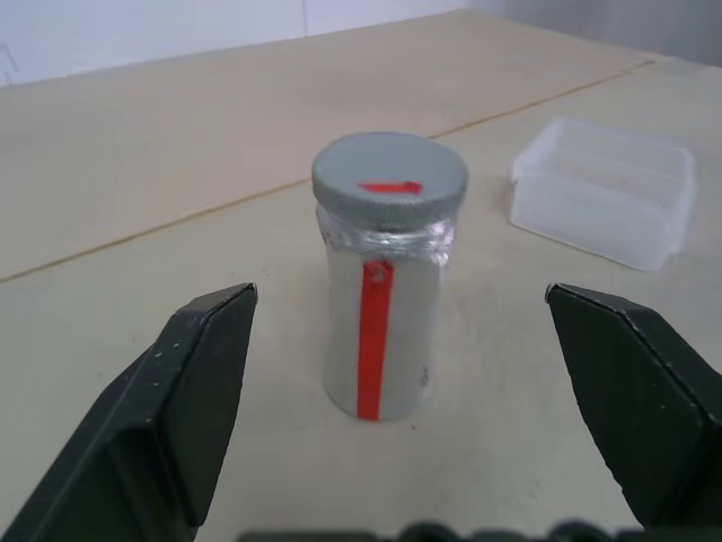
Pick the farther one: pixel [179, 491] or the lid at [389, 182].
lid at [389, 182]
is pixel [663, 265] closer than 50 cm to the camera
Yes.
Tell me the distance between the camera and pixel [168, 504]. Use centimetres.
6.5
How far into the scene is pixel [339, 318], counting from the camera? Use centimetres.
15.5
